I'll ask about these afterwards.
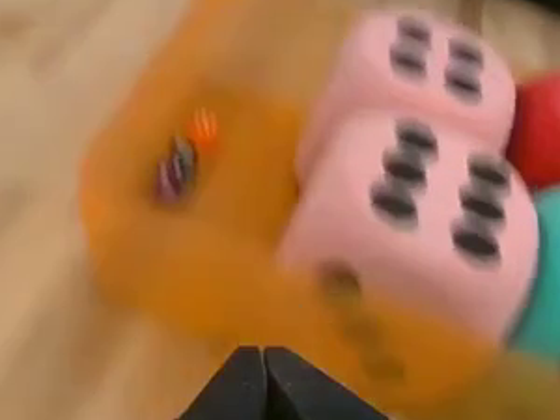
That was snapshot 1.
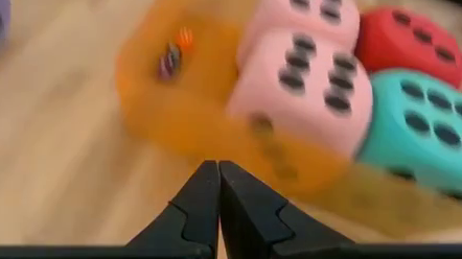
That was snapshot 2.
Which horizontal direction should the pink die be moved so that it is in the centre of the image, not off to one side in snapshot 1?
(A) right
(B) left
(B)
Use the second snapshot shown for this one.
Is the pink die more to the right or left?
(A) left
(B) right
(B)
